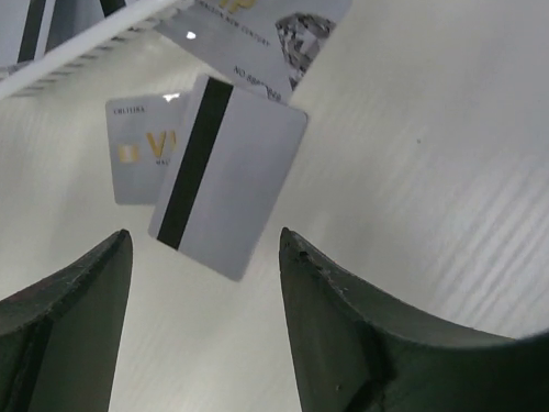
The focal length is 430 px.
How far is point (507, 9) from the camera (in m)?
0.15
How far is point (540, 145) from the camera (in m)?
0.15
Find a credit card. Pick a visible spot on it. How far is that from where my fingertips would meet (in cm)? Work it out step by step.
Where the fingertips would meet: at (205, 241), depth ≈ 14.9 cm
Credit card: at (142, 123), depth ≈ 21.2 cm
Forward = object depth − fingertip depth = 21.2 − 14.9 = 6.3 cm
Right of the fingertips ≈ -3.3 cm
Down from the fingertips ≈ -4.9 cm
Total distance = √(forward² + right² + down²) = √(6.3² + (-3.3)² + (-4.9)²) = 8.6 cm
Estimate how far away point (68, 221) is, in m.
0.24
